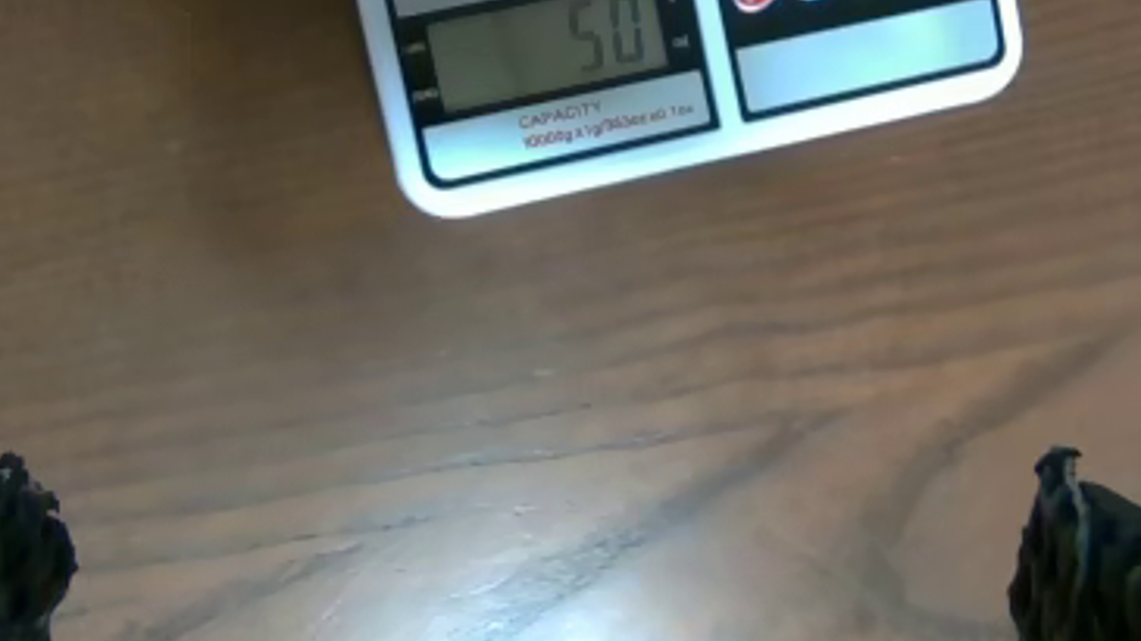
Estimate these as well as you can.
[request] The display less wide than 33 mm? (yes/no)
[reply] yes
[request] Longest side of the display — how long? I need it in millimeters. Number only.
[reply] 50
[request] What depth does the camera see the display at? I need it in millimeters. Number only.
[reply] 225
